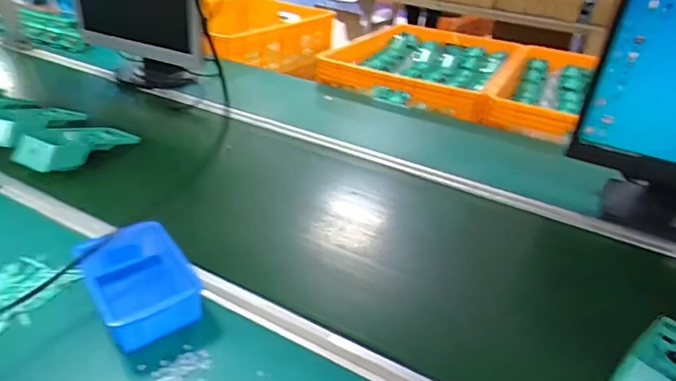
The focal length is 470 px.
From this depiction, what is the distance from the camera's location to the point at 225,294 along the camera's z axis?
0.559 meters

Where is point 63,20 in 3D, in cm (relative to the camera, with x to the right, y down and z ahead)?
(-82.9, -51.3, 141.3)

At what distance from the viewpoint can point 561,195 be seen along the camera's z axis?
0.862 meters

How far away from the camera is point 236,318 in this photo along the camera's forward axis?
1.745ft

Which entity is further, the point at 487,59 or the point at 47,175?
the point at 487,59

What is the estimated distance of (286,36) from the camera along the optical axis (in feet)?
5.491

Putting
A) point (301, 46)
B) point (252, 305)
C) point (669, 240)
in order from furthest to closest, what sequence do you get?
point (301, 46), point (669, 240), point (252, 305)

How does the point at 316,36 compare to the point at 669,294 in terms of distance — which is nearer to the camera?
the point at 669,294

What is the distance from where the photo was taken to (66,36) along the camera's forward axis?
137.4cm

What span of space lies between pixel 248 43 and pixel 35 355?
1.299 m

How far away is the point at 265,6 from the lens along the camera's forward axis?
2.015m

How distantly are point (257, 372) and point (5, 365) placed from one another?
25.2 centimetres

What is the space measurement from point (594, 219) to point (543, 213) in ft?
0.275

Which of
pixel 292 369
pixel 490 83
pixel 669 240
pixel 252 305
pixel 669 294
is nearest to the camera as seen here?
pixel 292 369

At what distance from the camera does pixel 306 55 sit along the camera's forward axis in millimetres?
1774

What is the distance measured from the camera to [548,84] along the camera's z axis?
153.6 cm

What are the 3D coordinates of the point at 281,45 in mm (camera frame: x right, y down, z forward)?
(-203, -516, 1676)

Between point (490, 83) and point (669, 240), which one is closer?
point (669, 240)

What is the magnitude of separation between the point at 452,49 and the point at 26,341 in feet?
4.968

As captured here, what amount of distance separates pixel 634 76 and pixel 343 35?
4.683 feet

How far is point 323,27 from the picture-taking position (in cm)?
182.7

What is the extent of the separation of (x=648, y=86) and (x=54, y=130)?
4.068ft

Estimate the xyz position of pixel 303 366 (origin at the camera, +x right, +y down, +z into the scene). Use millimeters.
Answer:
(-34, 177, 472)
